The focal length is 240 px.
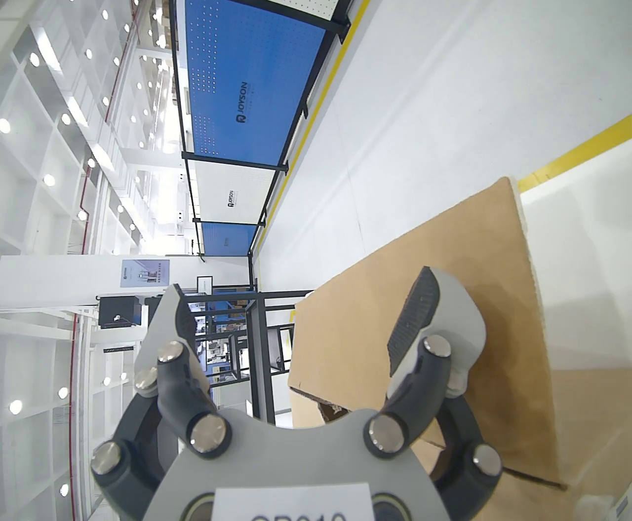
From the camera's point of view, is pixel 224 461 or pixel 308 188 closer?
pixel 224 461

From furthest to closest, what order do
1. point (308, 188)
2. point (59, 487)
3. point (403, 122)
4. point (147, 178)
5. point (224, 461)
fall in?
1. point (147, 178)
2. point (59, 487)
3. point (308, 188)
4. point (403, 122)
5. point (224, 461)

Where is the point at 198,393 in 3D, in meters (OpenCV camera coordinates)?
(-0.032, 0.040, 0.072)

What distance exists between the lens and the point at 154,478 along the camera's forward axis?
0.064 meters

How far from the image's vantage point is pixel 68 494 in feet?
11.084

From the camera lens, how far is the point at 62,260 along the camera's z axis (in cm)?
304.3

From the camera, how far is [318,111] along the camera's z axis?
2.059 metres

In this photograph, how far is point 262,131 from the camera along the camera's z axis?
7.930 ft

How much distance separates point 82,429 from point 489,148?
6.122 m

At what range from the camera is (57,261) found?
118.85 inches

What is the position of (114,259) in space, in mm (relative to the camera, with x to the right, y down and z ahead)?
(-2652, -17, 3266)

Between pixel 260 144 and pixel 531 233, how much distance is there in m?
2.758

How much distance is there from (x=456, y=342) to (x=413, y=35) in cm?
157.1

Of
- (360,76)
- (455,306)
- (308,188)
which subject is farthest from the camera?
(308,188)

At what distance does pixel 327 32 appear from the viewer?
161.7 cm

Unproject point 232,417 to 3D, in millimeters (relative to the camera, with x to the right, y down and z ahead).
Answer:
(-19, 41, 63)

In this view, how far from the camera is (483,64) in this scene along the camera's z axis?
2.517 feet

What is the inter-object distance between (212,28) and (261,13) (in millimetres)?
355

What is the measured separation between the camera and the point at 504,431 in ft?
0.273

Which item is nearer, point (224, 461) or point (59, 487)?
point (224, 461)

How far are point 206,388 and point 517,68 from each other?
1129mm

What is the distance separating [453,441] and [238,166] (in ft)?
9.796

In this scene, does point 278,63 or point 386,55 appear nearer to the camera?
point 386,55
